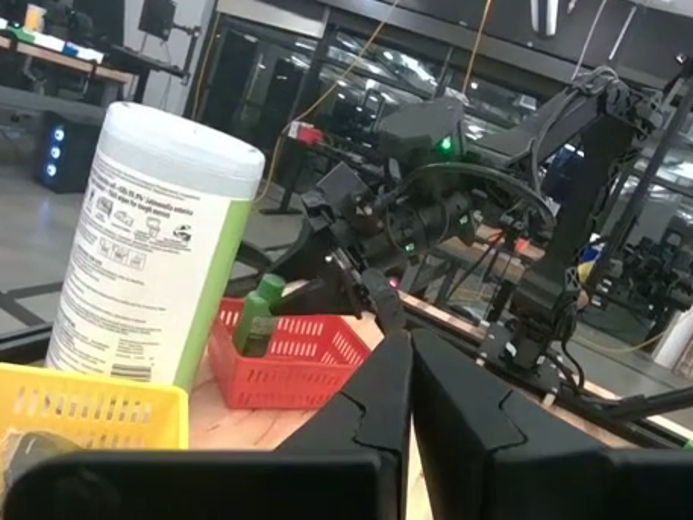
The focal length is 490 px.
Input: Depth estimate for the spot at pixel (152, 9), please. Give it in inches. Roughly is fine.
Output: roughly 146in
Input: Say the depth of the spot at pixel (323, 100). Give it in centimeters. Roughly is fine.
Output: roughly 420cm
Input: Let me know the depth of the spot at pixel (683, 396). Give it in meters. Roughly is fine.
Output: roughly 0.62m
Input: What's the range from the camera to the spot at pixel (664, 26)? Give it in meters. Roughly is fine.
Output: roughly 3.39m
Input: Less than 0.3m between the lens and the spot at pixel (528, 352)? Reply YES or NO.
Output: NO
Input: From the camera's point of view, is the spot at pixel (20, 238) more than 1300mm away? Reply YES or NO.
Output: YES
